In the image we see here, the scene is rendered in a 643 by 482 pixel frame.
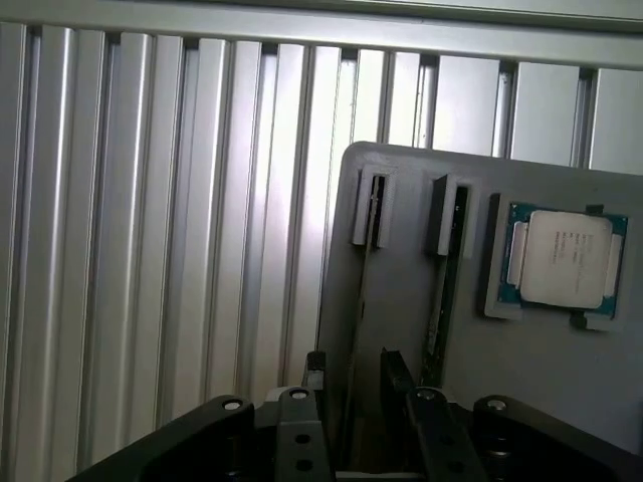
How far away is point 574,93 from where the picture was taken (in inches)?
7.63

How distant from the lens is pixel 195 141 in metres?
0.20

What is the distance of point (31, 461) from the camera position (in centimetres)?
20.3

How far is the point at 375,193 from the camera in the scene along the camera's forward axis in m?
0.17

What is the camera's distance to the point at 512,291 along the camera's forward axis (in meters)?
0.18

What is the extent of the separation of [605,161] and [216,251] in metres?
0.20

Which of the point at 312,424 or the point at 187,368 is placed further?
the point at 187,368

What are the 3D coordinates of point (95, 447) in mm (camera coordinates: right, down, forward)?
(-116, 105, 202)

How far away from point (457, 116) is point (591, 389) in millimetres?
148

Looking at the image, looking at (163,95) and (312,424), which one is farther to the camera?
(163,95)

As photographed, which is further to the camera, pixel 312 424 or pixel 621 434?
pixel 621 434

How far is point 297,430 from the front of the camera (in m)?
0.09

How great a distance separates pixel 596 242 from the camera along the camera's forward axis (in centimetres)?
17.5

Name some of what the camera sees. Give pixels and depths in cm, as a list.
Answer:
- grey slotted plastic holder [563, 382]: 19.0 cm
- slim dark-green ram stick [441, 302]: 17.7 cm
- ribbed aluminium tabletop [152, 252]: 20.0 cm

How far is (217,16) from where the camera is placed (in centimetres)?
19.7

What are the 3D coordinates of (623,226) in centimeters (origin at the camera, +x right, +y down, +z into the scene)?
(13.7, -0.9, 17.7)

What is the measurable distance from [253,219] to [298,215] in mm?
23

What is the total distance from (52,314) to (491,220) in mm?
223
